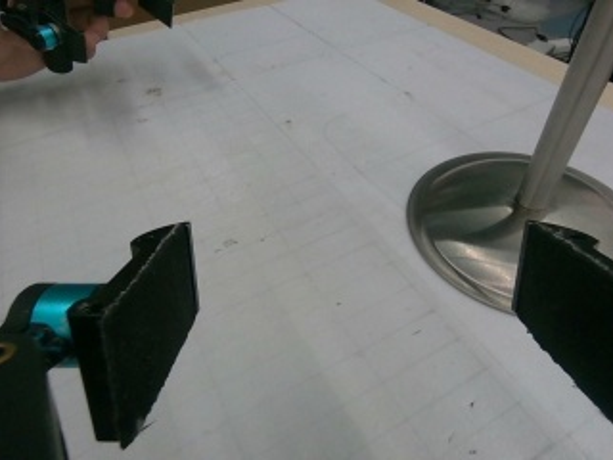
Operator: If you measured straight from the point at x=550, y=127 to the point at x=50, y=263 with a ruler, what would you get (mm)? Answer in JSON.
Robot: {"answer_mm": 315}
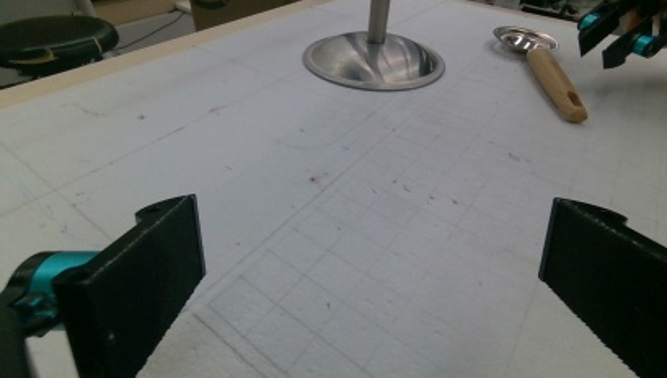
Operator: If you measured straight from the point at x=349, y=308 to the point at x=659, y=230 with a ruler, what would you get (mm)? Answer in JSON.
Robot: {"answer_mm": 206}
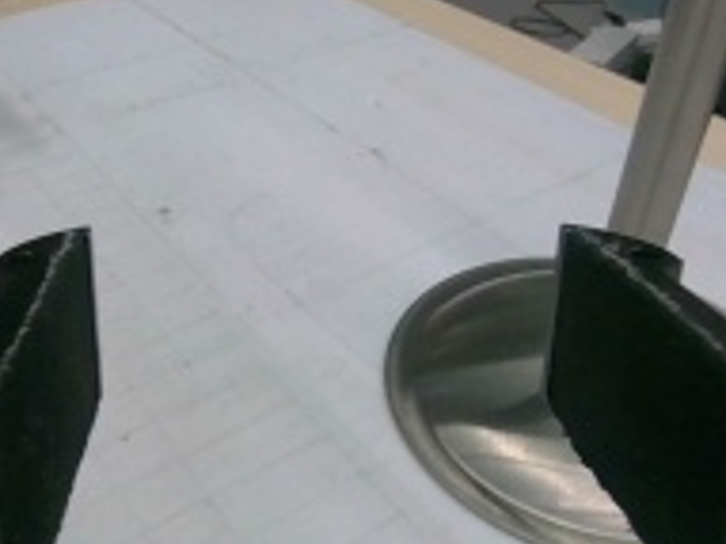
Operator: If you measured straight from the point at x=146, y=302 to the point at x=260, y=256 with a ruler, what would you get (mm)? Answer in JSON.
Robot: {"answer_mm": 56}
